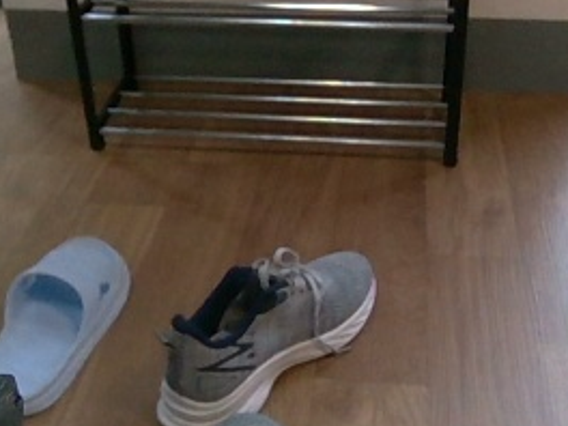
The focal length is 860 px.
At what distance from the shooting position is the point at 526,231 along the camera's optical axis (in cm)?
102.0

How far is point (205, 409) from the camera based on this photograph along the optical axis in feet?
2.45

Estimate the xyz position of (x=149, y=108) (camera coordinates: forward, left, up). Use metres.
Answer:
(1.307, 0.203, 0.158)

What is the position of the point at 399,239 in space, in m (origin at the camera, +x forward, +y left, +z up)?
(1.009, -0.136, -0.032)

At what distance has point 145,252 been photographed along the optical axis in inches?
39.33

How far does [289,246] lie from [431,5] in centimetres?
47.1

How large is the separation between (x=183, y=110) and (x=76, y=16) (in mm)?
205

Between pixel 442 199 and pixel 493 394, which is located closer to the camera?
pixel 493 394

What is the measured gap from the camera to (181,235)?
40.55 inches

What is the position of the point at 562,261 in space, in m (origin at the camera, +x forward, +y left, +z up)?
(0.965, -0.317, -0.055)

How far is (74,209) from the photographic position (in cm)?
108.9

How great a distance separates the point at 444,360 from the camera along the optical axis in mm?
834

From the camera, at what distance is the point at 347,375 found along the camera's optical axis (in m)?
0.82

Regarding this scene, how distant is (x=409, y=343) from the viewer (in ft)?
2.81

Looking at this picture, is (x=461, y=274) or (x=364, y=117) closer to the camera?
(x=461, y=274)

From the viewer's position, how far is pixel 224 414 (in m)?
0.75

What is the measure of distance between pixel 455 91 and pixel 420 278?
0.34m

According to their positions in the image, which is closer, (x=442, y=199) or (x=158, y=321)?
(x=158, y=321)

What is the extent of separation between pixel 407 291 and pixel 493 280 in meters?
0.10

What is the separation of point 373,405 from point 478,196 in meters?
0.40

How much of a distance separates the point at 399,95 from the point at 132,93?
0.42 meters
